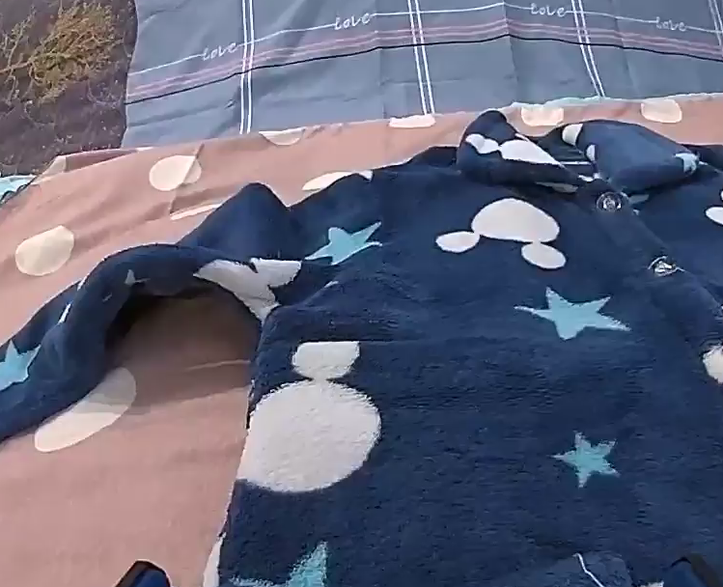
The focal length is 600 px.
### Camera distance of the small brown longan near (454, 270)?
The camera can't see the small brown longan from here.

